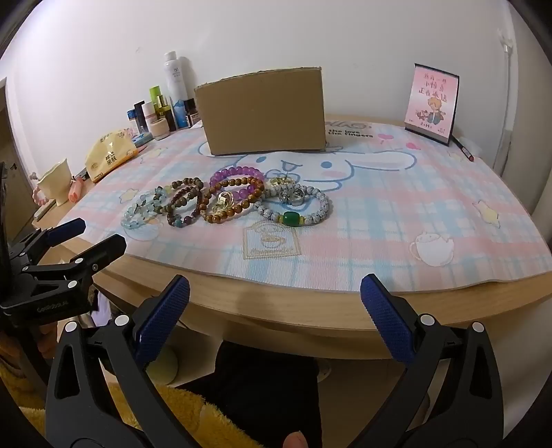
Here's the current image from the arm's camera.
The point at (253, 200) has a depth from the camera of 7.6 inches.
The point at (177, 298) appears at a camera distance of 3.6 inches.
In the real scene, the point at (294, 142) and the point at (253, 200) are separated by 5.1 inches, point to point.
From the viewpoint of this photo, the point at (158, 230) is 7.8 inches away.
In this image, the depth of the point at (286, 172) is roughly 9.8 inches.
The point at (323, 335) has a depth from the camera of 4.8 inches.
The point at (294, 142) lies at roughly 11.0 inches from the camera.
